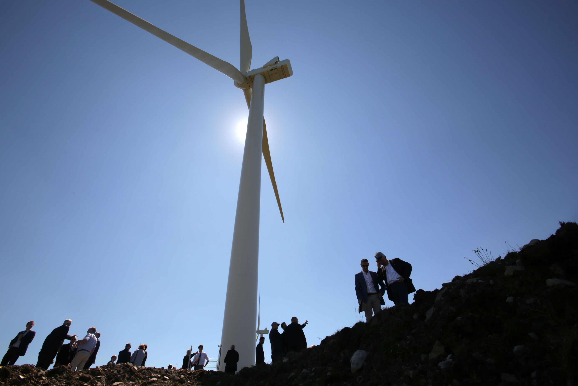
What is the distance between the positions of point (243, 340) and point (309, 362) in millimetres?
3641

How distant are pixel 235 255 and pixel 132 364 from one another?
4.57 m

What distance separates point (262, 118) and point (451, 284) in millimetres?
12013

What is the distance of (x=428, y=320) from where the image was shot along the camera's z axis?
592 centimetres

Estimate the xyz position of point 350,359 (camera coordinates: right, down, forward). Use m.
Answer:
(1.22, 3.32, 6.20)

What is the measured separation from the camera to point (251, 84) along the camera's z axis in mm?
20531

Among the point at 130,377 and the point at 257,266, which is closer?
the point at 130,377

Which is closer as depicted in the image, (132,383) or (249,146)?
(132,383)

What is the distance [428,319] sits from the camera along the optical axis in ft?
19.6

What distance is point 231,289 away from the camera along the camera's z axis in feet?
35.8

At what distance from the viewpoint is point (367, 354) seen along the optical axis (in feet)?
19.8

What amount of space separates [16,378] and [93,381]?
154 cm

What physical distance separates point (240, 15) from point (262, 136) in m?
12.3

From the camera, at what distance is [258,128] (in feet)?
50.8

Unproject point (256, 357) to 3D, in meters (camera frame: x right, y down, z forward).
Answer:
(-1.27, 6.45, 12.23)

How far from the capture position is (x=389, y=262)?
923 cm

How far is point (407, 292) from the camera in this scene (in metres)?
8.59

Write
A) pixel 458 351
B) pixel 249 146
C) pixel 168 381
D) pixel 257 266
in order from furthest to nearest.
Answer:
pixel 249 146 → pixel 257 266 → pixel 168 381 → pixel 458 351

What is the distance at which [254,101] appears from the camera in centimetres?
1708

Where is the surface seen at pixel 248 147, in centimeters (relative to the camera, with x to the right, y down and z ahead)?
(-188, -214, 1458)

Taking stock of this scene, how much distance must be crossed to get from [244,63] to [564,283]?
2106cm

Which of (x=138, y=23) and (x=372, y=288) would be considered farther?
(x=138, y=23)

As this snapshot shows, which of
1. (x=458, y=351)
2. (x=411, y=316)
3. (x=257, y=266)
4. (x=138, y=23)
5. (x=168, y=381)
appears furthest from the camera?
(x=138, y=23)
